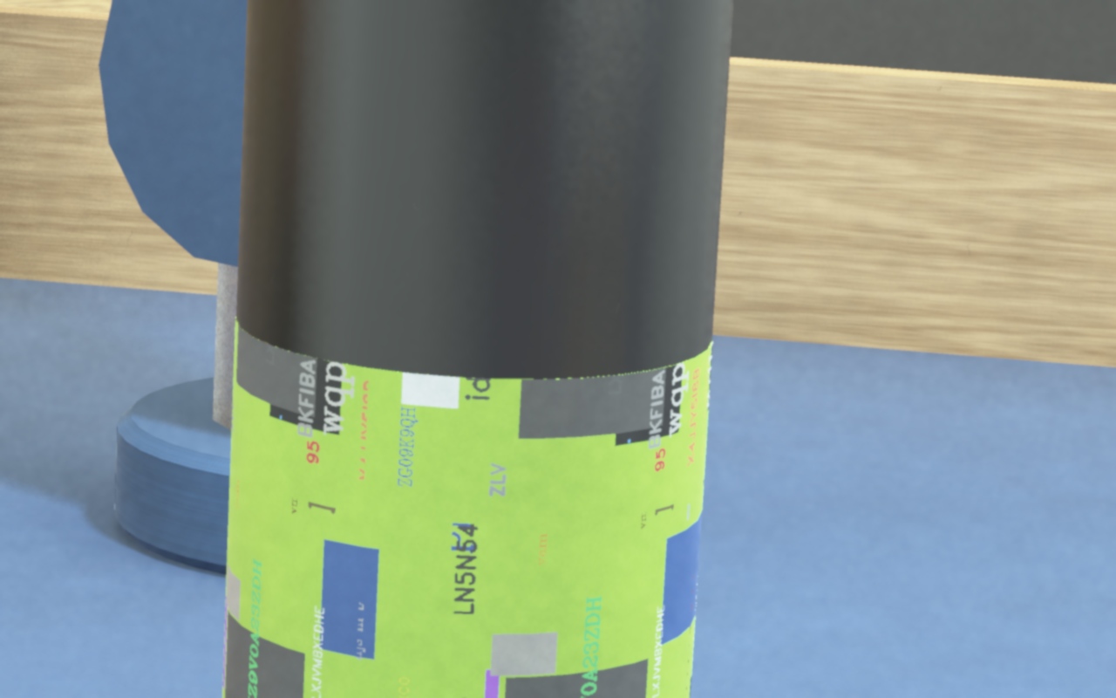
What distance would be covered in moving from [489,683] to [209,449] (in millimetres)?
435

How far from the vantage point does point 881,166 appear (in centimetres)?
142.1

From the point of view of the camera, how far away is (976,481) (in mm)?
1232

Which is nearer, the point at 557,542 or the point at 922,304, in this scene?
the point at 557,542

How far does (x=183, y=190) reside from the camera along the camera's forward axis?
1071 mm

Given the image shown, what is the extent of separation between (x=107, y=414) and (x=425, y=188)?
0.646 meters

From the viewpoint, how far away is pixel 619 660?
659 millimetres

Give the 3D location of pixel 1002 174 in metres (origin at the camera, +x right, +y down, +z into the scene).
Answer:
(0.171, -0.067, 1.415)

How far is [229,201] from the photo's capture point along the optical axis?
3.479ft

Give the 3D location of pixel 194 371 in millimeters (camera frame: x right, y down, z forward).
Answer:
(-132, 8, 1332)

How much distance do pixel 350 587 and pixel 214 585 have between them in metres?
0.417

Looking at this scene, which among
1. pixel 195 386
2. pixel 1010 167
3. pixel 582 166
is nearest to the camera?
pixel 582 166

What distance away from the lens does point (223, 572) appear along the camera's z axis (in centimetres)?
107.1

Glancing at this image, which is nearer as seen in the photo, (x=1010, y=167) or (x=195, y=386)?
(x=195, y=386)

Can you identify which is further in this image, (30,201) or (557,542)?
(30,201)

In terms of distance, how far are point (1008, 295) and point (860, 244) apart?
0.199 feet

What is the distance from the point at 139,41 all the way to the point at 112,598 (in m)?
0.164

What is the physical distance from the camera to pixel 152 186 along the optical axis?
107.8cm

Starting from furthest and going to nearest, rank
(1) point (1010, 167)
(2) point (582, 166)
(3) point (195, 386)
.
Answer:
(1) point (1010, 167) > (3) point (195, 386) > (2) point (582, 166)

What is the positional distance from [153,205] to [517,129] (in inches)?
18.32

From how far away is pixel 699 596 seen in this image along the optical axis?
107.6 centimetres

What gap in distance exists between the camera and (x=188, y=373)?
132.8 cm

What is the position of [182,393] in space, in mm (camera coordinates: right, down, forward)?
(-117, 14, 1142)
